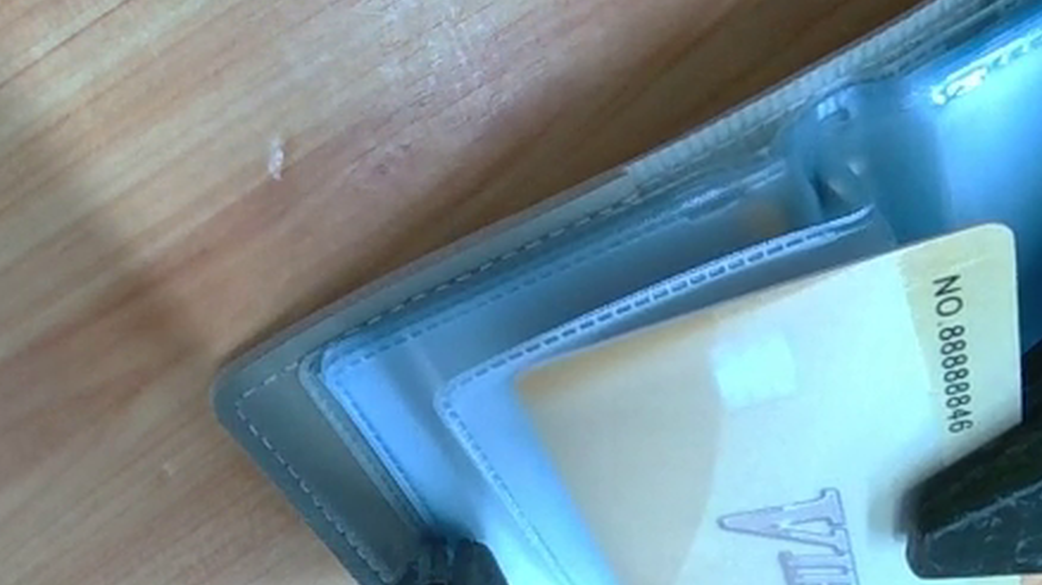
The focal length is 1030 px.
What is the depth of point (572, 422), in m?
0.125
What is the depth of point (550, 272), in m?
0.119
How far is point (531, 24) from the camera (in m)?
0.121
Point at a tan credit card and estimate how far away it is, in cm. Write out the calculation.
Pixel: (750, 426)
Edges: (600, 547), (1016, 419)
Size in pixels = √((1016 - 600)² + (547 - 419)²) = 435 px
Actual size ≈ 5.3 cm
Depth = focal length × actual size / size in pixels = 1030 × 5.3 / 435 = 12.5 cm
